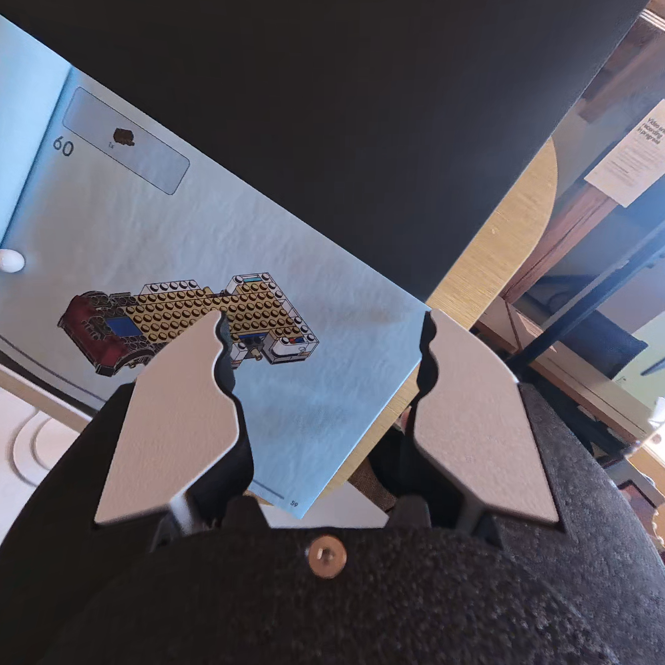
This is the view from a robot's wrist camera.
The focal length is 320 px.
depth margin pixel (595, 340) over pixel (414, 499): 1743 mm
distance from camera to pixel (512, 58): 125 mm
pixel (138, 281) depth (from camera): 142 mm
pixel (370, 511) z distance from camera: 393 mm
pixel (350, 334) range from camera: 149 mm
